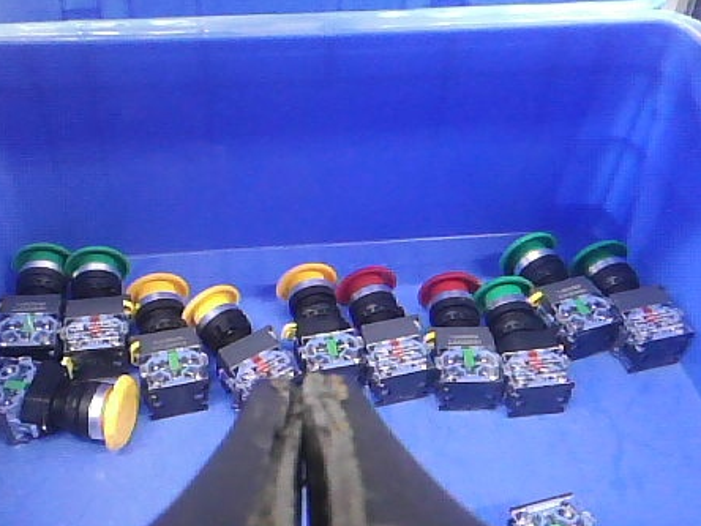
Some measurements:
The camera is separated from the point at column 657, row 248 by 19.5 inches.
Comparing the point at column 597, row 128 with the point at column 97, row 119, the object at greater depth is the point at column 597, row 128.
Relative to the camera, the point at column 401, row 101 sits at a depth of 18.3 inches.
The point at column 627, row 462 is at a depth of 16.7 inches.
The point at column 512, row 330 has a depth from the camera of 17.9 inches.
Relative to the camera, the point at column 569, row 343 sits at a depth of 18.2 inches.
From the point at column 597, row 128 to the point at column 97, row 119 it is 12.2 inches.
